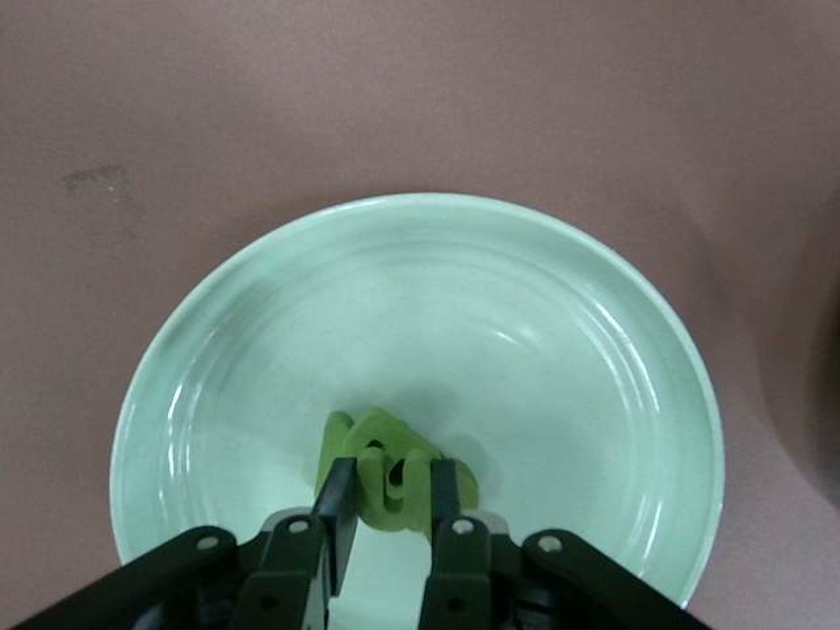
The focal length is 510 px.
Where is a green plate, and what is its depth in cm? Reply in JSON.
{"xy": [470, 315], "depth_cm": 17.3}
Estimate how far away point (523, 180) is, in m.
0.171
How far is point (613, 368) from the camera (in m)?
0.177
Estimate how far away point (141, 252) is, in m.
0.167
